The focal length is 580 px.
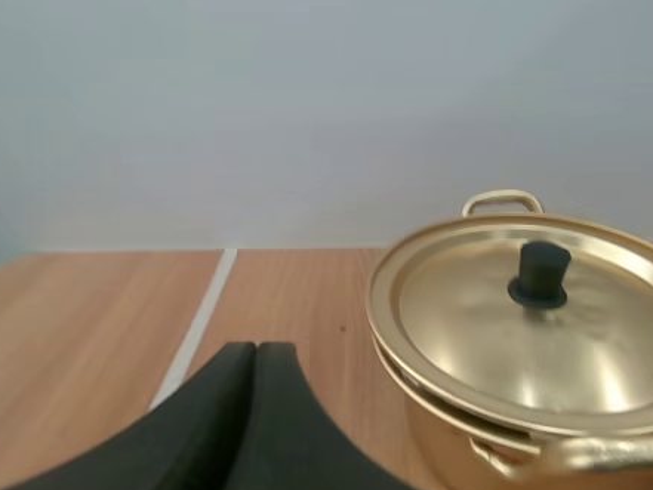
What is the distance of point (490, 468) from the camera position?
0.766 ft

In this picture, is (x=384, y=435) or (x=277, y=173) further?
(x=277, y=173)

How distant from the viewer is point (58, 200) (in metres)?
0.512

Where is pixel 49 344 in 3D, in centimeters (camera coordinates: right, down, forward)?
(-19.8, 7.1, 41.0)

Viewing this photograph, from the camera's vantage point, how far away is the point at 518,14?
0.404 meters

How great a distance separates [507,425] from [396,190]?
0.282 meters

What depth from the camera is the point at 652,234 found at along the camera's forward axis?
1.555ft

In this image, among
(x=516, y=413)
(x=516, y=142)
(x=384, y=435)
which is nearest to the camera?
(x=516, y=413)

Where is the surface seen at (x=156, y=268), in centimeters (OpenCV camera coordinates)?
(-14.8, 2.0, 49.9)

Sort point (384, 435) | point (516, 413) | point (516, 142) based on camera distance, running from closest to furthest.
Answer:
point (516, 413) < point (384, 435) < point (516, 142)

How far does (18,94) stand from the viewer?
466 millimetres

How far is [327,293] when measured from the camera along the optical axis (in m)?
0.444

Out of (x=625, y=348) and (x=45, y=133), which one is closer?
(x=625, y=348)

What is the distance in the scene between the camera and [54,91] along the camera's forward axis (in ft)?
1.514

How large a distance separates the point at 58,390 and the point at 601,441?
12.37 inches

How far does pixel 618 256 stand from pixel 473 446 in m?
0.154

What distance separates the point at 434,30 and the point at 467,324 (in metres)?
0.240

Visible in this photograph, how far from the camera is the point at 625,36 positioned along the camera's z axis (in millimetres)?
403

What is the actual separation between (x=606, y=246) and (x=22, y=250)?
49.7cm

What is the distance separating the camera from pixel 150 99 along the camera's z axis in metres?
0.459

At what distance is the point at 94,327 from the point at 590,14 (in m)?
0.422

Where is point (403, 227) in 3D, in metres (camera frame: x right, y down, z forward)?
(0.065, -0.015, 0.493)
